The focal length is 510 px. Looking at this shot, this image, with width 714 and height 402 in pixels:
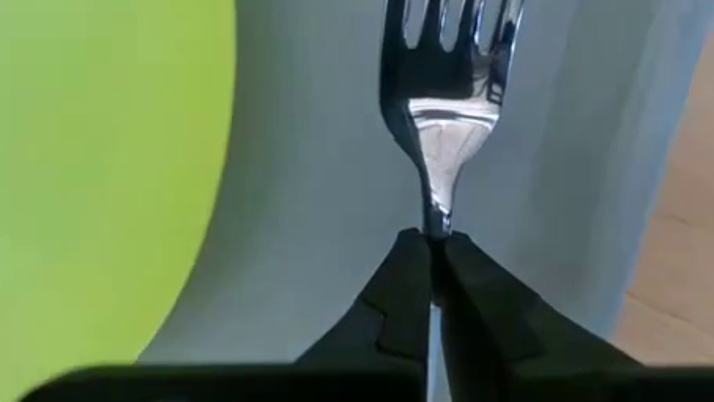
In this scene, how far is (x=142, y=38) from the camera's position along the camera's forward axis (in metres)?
0.122

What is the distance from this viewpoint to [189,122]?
120 millimetres

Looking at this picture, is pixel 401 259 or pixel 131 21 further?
pixel 131 21

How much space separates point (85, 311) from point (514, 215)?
11.8cm

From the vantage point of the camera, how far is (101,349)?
143 mm

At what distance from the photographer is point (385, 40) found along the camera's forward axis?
0.301 ft

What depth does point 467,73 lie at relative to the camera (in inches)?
3.57

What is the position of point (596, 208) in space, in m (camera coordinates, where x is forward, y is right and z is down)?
(0.113, 0.055, 0.002)

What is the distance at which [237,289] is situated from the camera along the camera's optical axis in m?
0.142

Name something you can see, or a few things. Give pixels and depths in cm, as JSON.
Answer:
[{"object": "fork", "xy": [451, 62], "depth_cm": 9.0}]

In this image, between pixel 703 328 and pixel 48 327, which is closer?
pixel 703 328

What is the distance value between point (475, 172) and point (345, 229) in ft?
0.119

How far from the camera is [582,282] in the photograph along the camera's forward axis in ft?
0.384

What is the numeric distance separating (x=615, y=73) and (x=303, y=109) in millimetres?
72

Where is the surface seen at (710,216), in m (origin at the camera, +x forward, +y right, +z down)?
(0.109, 0.080, 0.004)

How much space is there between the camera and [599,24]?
103mm

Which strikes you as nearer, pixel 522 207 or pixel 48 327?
pixel 522 207

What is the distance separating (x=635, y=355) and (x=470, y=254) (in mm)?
63
